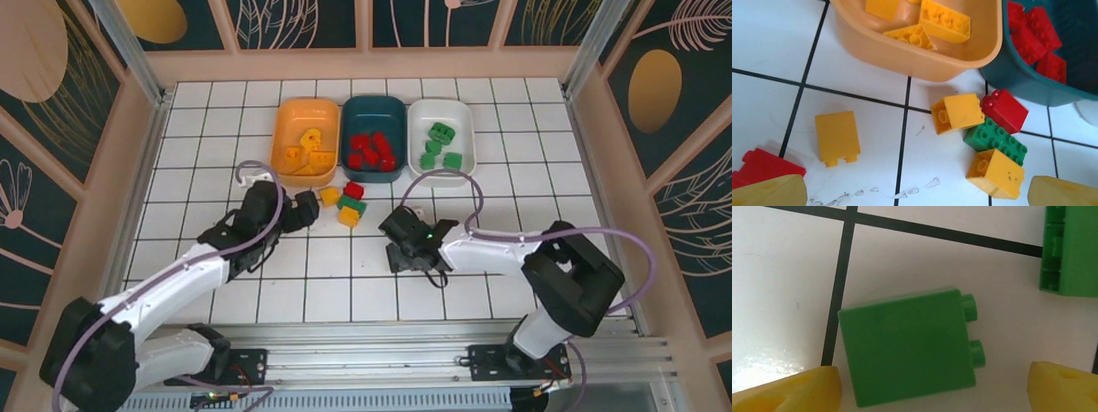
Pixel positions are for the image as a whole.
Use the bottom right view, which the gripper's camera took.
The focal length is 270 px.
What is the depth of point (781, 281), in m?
0.096
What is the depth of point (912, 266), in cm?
9.6
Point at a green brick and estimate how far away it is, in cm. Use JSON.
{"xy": [907, 347], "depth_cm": 8.3}
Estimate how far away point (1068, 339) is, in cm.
9.9
